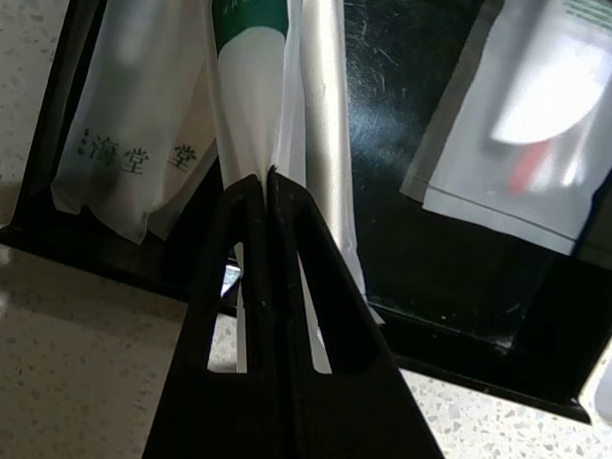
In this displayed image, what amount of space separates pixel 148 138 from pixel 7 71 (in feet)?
0.22

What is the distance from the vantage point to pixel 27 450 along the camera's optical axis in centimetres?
23.5

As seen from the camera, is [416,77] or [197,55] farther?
[416,77]

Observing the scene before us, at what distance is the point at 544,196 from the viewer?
0.740 feet

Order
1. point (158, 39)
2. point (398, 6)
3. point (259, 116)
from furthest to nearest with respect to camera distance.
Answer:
1. point (398, 6)
2. point (158, 39)
3. point (259, 116)

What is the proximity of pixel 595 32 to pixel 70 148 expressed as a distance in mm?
183

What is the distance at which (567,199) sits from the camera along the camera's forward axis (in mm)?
228

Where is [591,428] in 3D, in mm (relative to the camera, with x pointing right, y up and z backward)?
(124, -88, -277)

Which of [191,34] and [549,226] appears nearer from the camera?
[191,34]

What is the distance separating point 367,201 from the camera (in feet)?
0.76

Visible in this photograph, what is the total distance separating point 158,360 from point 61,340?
4.1 centimetres

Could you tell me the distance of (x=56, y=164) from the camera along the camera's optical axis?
0.18m

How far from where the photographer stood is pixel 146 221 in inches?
7.88

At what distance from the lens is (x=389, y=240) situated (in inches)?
9.28

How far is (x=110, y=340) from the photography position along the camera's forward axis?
0.758 feet

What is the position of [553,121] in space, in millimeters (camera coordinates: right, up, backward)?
(86, 38, -218)

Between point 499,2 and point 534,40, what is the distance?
0.02 meters

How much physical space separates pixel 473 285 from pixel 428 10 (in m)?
0.11

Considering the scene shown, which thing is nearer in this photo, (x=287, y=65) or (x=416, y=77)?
(x=287, y=65)

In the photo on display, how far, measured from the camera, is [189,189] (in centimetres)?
20.7

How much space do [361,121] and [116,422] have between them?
16.1 cm

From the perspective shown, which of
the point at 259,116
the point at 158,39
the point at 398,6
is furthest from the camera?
the point at 398,6

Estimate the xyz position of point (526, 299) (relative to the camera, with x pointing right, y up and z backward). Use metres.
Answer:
(0.086, -0.028, -0.244)
